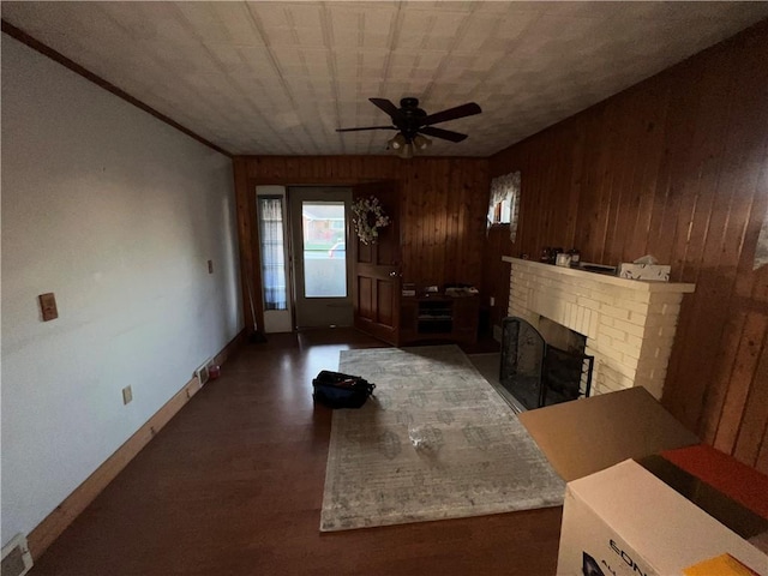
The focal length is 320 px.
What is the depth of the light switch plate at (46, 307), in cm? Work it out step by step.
Edge pixels: (46, 293), (50, 320)
True size ~ 13.7 cm
Size in pixels = sqrt((50 - 46)**2 + (320 - 293)**2) = 27 px
Depth = focal length * true size / size in pixels = 320 * 13.7 / 27 = 162.4 cm
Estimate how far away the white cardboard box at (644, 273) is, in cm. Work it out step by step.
Edge pixels: (618, 270), (670, 273)
True size ~ 29.7 cm
Size in pixels = sqrt((670 - 618)**2 + (273 - 270)**2) = 52 px
Depth = focal length * true size / size in pixels = 320 * 29.7 / 52 = 182.8 cm
